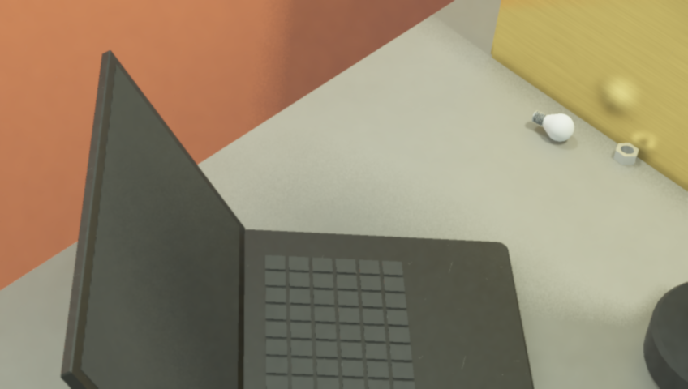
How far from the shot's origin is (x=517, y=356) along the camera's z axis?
47.70 inches

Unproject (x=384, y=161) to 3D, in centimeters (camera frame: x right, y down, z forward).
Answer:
(3.6, -2.9, 140.0)

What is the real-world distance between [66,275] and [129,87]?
169mm

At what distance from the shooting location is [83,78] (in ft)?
5.05

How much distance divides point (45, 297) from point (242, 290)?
153 mm

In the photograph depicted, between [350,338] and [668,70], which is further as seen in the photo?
[668,70]

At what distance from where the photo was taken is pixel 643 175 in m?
1.42

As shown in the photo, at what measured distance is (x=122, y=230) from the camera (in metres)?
1.07

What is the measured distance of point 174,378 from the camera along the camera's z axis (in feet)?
3.44

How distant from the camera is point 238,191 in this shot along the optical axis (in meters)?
1.35

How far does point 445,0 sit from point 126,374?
1193 millimetres

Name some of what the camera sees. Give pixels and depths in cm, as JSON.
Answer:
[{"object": "nut", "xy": [625, 154], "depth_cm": 142.8}]

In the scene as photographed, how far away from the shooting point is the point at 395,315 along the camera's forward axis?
123.1 cm

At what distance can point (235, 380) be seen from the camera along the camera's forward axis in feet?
3.76

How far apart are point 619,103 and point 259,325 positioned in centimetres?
43.1

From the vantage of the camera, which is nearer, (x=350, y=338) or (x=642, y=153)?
(x=350, y=338)

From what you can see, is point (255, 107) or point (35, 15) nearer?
point (35, 15)

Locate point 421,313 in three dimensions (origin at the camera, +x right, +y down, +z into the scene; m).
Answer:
(0.061, 0.093, 1.237)
